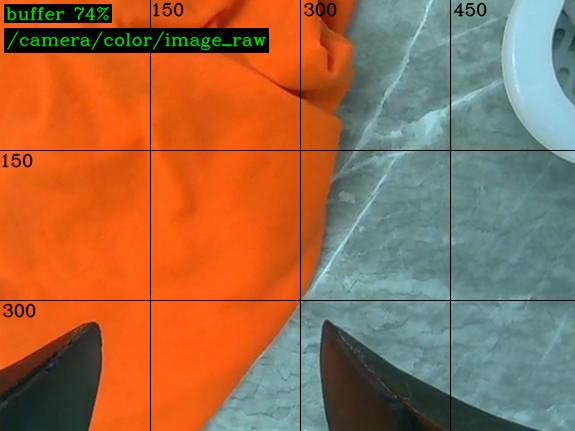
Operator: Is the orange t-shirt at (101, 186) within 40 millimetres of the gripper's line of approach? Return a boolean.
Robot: false
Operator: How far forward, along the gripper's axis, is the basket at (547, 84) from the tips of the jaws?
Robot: Approximately 62 millimetres.
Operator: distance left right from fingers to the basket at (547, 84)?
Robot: Approximately 104 millimetres to the right.
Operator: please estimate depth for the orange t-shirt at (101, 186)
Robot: 263 millimetres.
